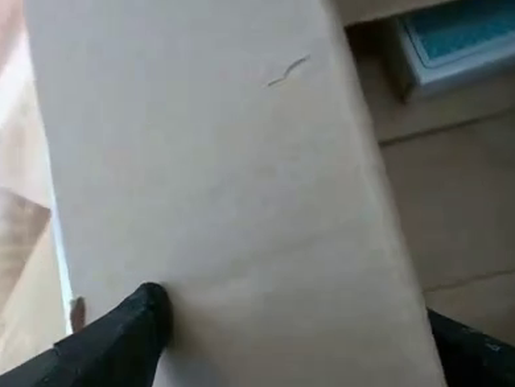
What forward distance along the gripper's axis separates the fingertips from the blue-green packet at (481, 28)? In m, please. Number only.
0.103
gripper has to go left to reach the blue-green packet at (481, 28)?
Nope.
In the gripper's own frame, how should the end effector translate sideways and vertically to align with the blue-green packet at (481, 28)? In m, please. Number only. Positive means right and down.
[0.095, -0.078]
